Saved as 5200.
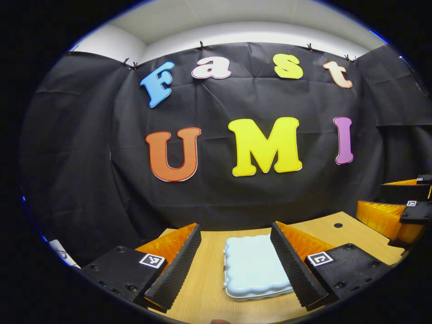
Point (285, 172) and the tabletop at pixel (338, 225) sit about 47 cm from each other.
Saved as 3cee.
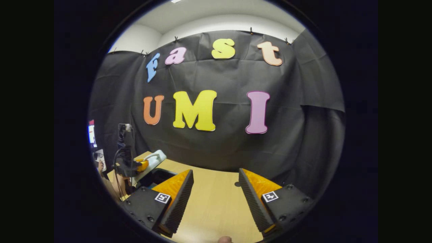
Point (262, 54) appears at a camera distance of 62 cm.
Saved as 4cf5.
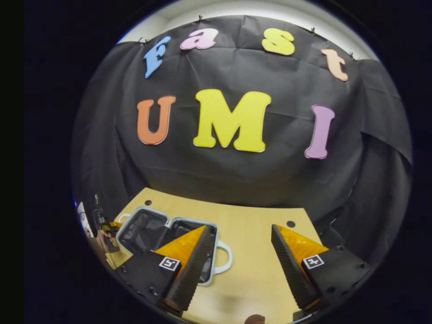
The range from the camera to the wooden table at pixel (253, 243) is 56 cm.
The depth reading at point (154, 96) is 77 cm.
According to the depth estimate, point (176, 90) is 73 cm from the camera.
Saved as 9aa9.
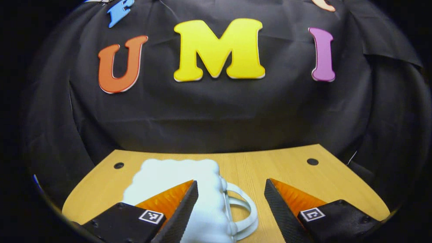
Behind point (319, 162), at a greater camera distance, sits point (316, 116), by 8 cm.
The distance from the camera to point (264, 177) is 41 cm.
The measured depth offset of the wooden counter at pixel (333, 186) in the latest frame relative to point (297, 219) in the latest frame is 23 cm.
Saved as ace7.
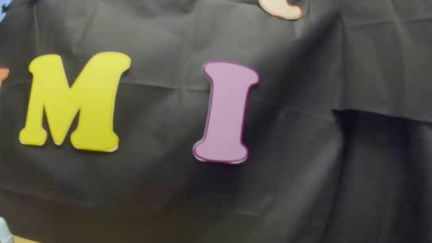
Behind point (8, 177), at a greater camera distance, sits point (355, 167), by 18 cm.
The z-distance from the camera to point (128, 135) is 76 cm.
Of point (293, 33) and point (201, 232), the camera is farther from point (293, 33).
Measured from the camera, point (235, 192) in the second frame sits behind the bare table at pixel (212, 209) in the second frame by 16 cm.
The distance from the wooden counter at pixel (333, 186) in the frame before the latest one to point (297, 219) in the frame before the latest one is 44 cm.
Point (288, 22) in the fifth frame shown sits 90 cm from the camera.
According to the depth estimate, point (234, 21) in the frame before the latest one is 41 cm from the camera.
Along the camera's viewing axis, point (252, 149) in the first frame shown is 62 cm out.
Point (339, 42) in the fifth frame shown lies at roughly 99 cm from the camera.
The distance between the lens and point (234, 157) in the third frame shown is 78 cm.
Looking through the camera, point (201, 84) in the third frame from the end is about 69 cm away.
